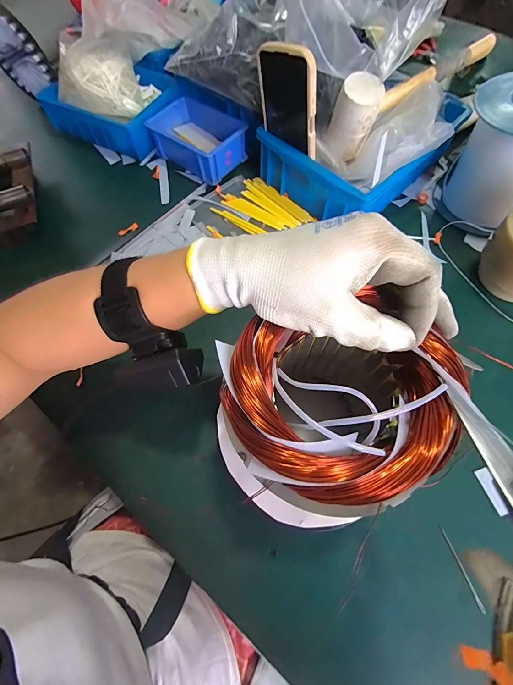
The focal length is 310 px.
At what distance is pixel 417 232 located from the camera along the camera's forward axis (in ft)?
1.554

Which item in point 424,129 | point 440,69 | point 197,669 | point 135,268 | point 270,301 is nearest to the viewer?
point 270,301

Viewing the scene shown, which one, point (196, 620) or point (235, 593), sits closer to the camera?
point (235, 593)

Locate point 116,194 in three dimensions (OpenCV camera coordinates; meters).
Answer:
(-0.228, -0.241, 0.511)

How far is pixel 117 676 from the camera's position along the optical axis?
9.01 inches

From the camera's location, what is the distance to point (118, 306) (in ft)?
0.722

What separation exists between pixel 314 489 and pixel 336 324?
0.297ft

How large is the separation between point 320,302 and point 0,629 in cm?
25.8

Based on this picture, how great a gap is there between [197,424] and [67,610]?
0.596 ft

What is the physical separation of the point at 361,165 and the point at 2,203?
0.508m

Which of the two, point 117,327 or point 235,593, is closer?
point 117,327

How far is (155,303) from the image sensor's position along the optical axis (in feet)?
0.713

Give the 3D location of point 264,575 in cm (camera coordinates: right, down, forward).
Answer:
(0.8, 22.7, 30.6)

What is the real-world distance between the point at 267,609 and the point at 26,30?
34.77 inches

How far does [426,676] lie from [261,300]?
360 millimetres

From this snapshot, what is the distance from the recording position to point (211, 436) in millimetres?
353

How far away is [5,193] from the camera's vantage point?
1.441 feet

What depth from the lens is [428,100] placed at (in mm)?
395

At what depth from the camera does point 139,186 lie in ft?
1.675

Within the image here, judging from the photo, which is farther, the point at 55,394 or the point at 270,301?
the point at 55,394

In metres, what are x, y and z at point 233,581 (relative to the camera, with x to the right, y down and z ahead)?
(-0.022, 0.233, 0.305)

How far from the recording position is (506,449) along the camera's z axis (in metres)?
0.158

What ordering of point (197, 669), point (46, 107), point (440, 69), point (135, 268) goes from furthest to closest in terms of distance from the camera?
point (46, 107), point (440, 69), point (197, 669), point (135, 268)
